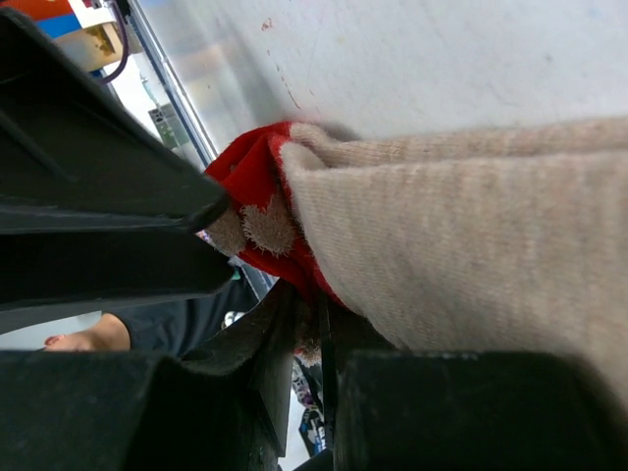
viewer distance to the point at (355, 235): 3.2 inches
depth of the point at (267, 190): 4.7 inches
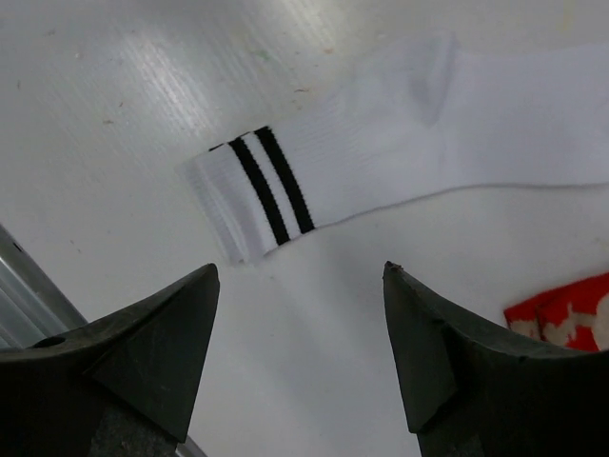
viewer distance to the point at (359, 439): 11.8 inches
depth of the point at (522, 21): 8.5 inches
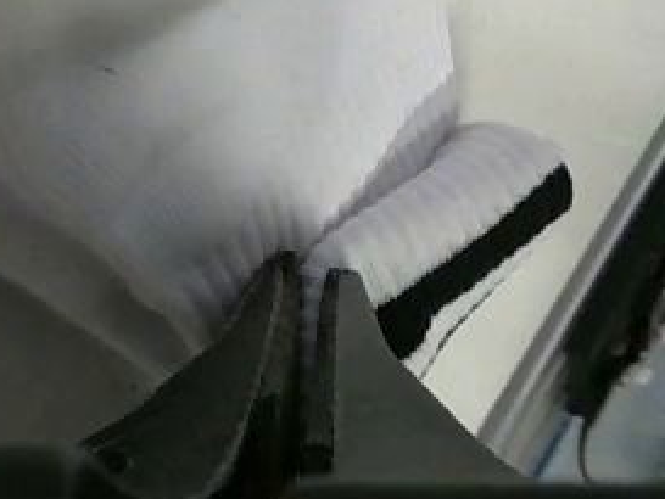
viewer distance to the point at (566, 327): 13.0 inches
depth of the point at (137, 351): 5.2 inches
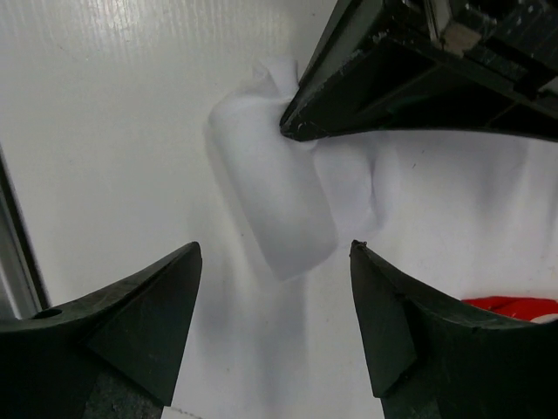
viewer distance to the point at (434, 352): 2.5 inches
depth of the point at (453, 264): 9.2 inches
